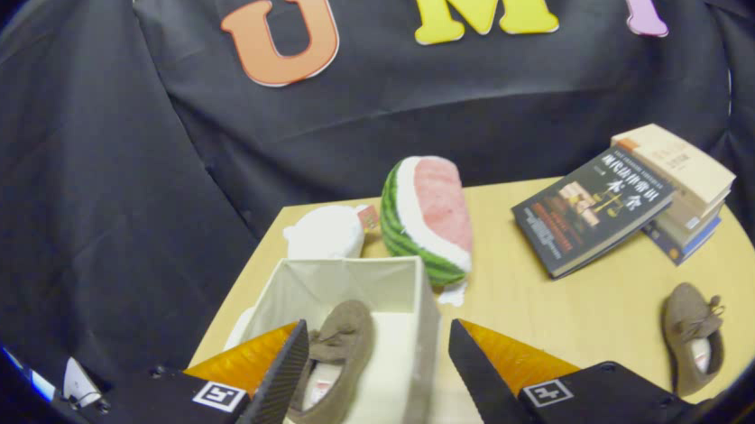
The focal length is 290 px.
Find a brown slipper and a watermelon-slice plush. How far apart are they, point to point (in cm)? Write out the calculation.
Brown slipper: pixel (344, 338), depth ≈ 36.0 cm
Watermelon-slice plush: pixel (424, 203), depth ≈ 43.3 cm
Difference in the image plane ≈ 24.6 cm
Depth difference = 43.3 - 36.0 = 7.3 cm
Distance = √(difference in the image plane² + depth difference²) = √(24.6² + 7.3²) = 25.7 cm
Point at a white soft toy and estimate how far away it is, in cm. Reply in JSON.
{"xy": [324, 236], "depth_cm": 49.0}
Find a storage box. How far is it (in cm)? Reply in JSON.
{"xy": [383, 281], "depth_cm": 34.7}
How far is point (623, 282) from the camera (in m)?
0.325
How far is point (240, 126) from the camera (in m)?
0.750
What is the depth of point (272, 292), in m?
0.319
